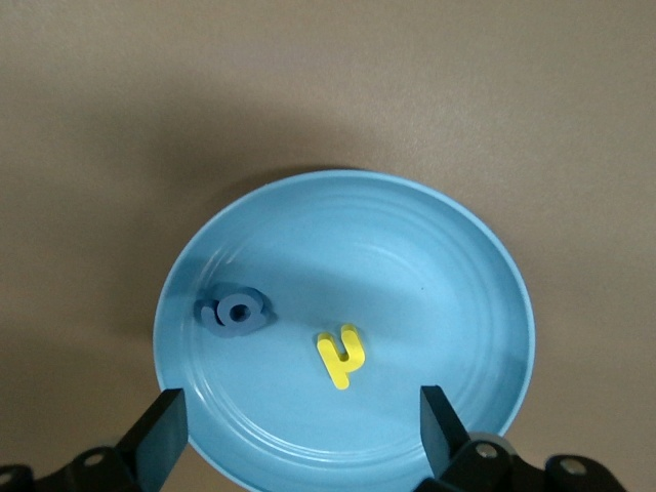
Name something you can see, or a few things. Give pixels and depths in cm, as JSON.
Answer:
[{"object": "blue plate", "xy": [429, 268], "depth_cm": 21.3}]

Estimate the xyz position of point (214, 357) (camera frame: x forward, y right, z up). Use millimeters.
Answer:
(225, -66, -62)

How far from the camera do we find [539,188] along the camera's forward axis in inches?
8.12

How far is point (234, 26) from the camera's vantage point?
0.187 meters

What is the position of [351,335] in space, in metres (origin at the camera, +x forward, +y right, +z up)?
(0.216, 0.011, -0.048)

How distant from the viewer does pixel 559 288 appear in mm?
220

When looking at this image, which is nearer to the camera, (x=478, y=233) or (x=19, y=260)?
(x=478, y=233)

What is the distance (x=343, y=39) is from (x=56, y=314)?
217mm

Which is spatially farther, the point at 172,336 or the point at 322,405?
the point at 322,405

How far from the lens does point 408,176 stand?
20.5cm

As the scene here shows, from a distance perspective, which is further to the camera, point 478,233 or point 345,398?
point 345,398

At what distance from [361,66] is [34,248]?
199mm

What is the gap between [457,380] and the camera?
23.0 cm

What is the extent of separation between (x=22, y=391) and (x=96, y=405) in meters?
0.045

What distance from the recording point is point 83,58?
190 mm

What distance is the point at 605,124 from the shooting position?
198 millimetres

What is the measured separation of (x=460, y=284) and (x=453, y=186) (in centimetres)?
5.3

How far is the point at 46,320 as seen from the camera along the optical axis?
0.226 m
